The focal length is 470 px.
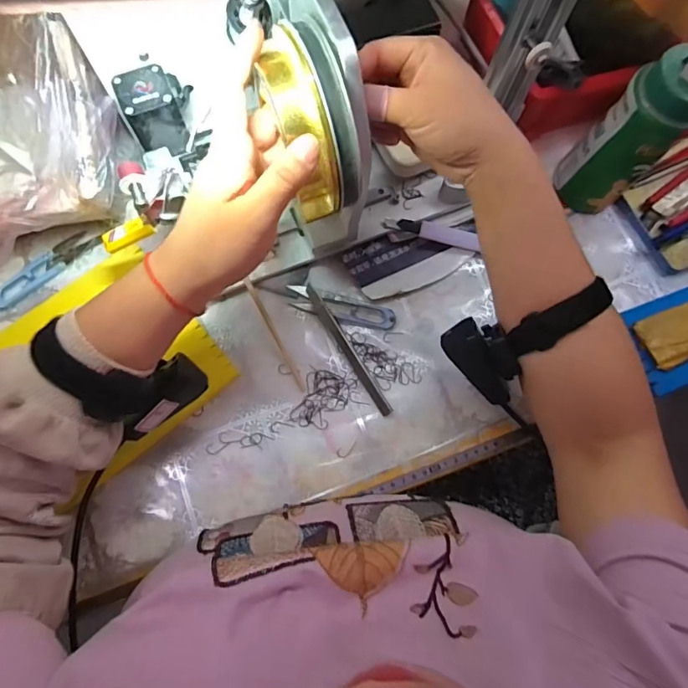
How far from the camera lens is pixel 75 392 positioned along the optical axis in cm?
28.8

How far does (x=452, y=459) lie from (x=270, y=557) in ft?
0.627

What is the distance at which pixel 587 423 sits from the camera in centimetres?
31.5

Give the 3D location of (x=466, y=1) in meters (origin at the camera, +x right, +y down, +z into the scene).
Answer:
(0.115, -0.323, 0.443)

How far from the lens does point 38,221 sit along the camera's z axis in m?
0.383

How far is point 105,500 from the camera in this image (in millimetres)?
394

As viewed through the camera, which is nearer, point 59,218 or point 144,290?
point 144,290

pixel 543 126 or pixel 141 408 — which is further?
pixel 543 126

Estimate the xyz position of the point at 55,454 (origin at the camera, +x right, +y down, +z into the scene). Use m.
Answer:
(-0.172, 0.065, 0.280)

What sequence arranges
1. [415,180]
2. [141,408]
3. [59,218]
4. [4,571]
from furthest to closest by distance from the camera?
[415,180]
[59,218]
[141,408]
[4,571]

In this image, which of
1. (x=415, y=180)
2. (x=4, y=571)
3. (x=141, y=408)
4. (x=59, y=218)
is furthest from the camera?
(x=415, y=180)

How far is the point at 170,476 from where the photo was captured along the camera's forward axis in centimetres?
39.8

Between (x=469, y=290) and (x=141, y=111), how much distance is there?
12.44 inches

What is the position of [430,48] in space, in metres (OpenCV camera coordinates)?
(0.055, -0.188, 0.299)

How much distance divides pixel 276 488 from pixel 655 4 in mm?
479

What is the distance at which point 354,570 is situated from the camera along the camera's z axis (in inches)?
10.98

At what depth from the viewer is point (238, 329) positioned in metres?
0.431

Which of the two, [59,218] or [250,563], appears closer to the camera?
[250,563]

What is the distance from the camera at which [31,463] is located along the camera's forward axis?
27.9 centimetres

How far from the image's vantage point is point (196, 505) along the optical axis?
393 millimetres

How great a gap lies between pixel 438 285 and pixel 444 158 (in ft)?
0.496

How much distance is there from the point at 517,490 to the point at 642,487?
0.750 feet

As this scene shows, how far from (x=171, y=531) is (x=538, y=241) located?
36.7 centimetres
